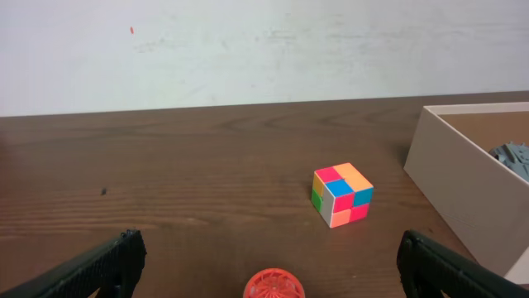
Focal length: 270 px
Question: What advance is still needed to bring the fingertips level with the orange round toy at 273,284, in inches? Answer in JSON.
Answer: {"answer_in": 3.3}

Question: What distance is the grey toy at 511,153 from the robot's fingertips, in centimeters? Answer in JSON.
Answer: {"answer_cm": 35.6}

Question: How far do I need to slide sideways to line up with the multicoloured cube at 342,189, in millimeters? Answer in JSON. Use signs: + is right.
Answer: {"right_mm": 83}

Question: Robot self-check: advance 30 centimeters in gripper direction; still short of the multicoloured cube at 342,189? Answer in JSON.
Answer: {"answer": false}

